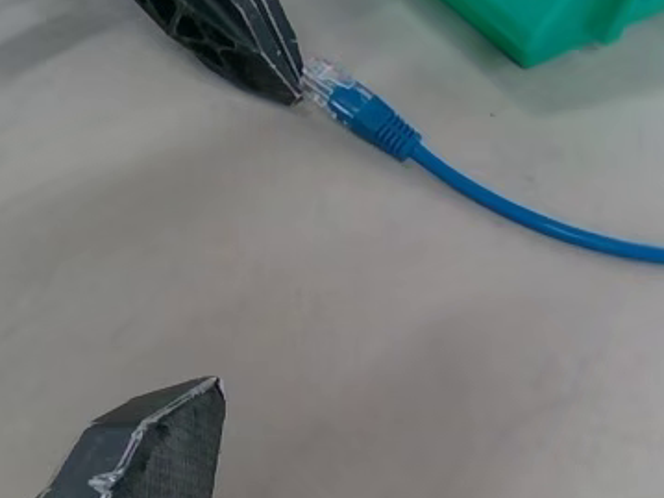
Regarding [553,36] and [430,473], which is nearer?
[430,473]

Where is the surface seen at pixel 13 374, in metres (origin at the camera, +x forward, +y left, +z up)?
(0.154, 0.066, -0.026)

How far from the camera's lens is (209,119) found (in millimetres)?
212

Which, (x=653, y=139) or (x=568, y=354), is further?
(x=653, y=139)

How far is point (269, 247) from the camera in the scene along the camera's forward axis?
186 mm

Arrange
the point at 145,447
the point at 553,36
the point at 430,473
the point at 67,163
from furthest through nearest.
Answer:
the point at 553,36
the point at 67,163
the point at 430,473
the point at 145,447

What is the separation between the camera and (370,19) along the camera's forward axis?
0.254 metres

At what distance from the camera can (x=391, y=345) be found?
0.564 ft

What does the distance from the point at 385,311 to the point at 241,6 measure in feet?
0.323

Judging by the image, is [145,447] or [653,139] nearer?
[145,447]

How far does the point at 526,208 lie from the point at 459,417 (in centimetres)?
7.3

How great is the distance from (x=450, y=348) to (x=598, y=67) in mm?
140

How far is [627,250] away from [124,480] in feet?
0.549

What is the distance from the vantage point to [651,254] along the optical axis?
0.659 feet

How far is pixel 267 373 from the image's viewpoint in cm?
16.2

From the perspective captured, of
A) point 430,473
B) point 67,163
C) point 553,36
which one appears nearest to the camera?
point 430,473

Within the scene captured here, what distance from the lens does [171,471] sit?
82mm

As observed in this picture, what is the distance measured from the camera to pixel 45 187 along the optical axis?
18.8 cm

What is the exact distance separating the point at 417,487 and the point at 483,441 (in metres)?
0.020

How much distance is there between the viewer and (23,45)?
0.722ft

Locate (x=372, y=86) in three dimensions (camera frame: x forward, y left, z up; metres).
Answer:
(0.232, -0.013, 0.050)

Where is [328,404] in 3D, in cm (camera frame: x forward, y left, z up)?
(15.9, 0.1, -3.4)

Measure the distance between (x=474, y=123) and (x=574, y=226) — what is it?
0.155 ft
